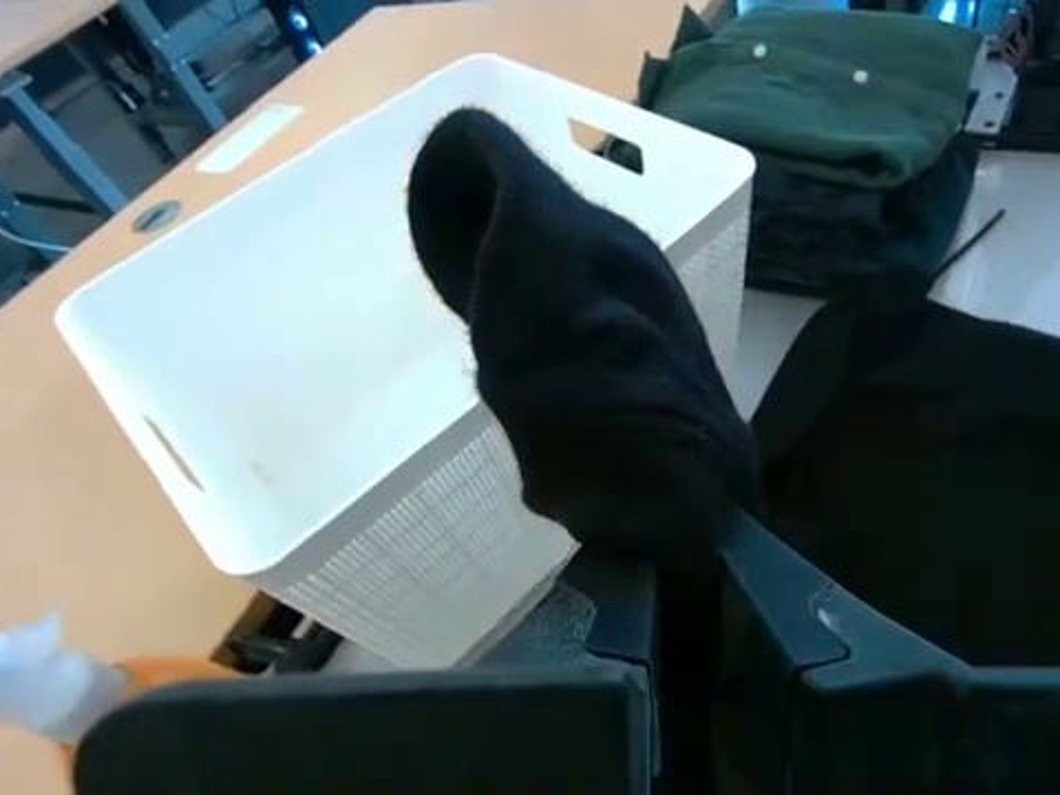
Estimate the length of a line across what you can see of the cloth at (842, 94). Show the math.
Actual size: about 23.5 cm
Endpoints: (646, 66), (965, 112)
Size in the image = sqrt((965 - 646)^2 + (112 - 66)^2) = 322 px
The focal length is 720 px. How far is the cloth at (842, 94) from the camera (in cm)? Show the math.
Distance = focal length * actual size / size in the image = 720 * 23.5 / 322 = 52.5 cm
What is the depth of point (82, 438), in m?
0.696
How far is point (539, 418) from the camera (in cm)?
9.4
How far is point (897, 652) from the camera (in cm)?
6.0
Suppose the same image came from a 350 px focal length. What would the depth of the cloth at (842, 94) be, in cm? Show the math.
Distance = focal length * actual size / size in the image = 350 * 23.5 / 322 = 25.5 cm
